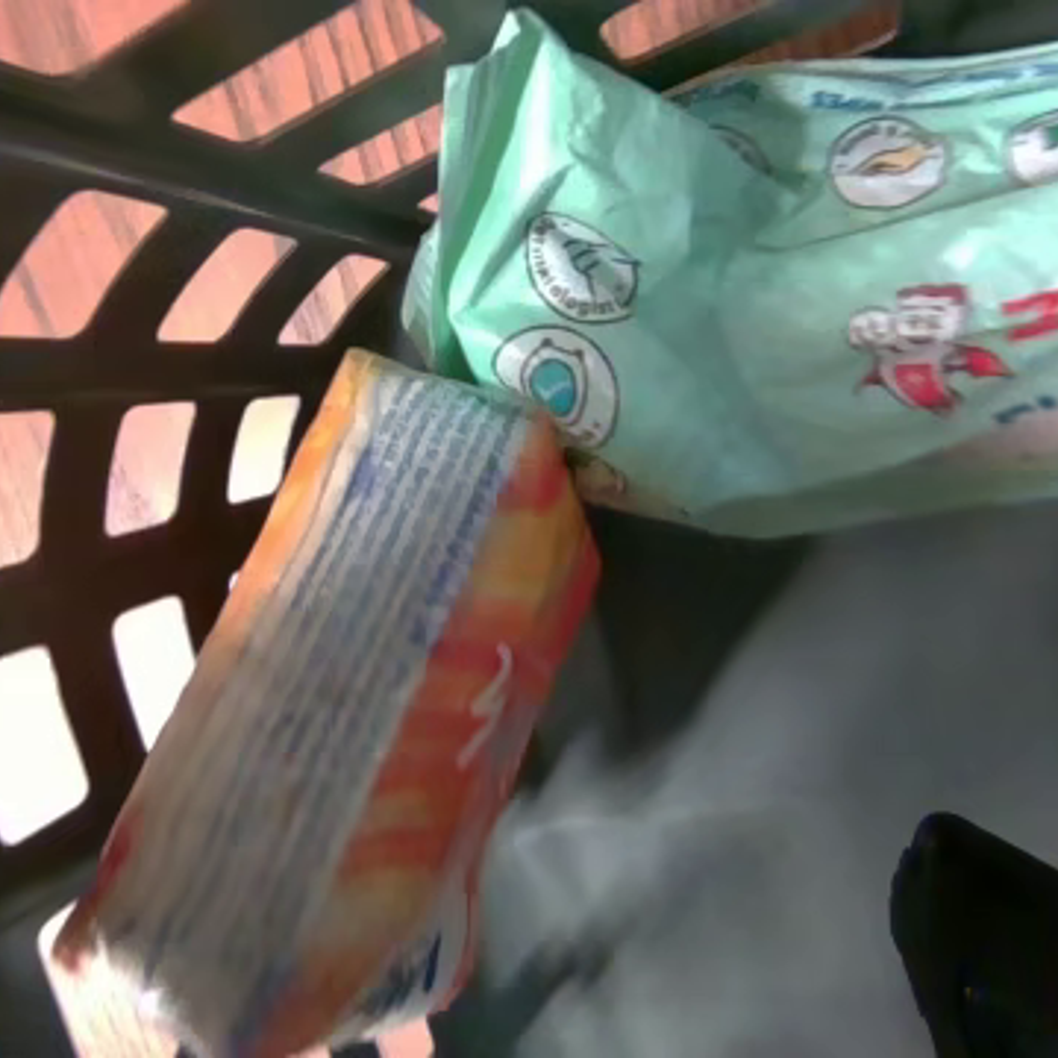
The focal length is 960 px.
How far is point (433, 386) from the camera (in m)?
0.105
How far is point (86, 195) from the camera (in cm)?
8.5
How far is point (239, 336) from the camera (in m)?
0.123
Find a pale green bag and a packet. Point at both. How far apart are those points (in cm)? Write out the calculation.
Pale green bag: at (874, 289), depth: about 9.6 cm
Packet: at (280, 909), depth: about 9.0 cm
Difference across the image: about 8.4 cm
Depth difference = 9.6 - 9.0 = 0.6 cm
Distance = sqrt(difference across the image^2 + depth difference^2) = sqrt(8.4^2 + 0.6^2) = 8.4 cm
